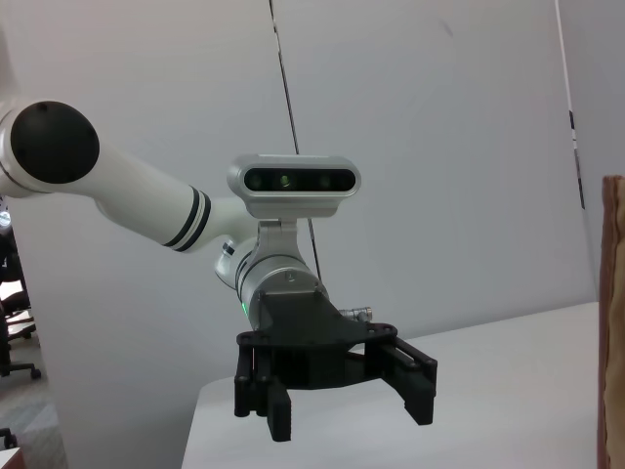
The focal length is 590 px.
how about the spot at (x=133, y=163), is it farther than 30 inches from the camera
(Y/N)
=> N.
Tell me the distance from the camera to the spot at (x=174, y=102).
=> 31.3 inches.
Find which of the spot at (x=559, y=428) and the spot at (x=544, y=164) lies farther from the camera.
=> The spot at (x=544, y=164).
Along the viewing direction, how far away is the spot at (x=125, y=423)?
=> 32.6 inches.
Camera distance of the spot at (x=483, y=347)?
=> 29.9 inches.
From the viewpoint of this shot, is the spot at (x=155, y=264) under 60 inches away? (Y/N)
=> Y.
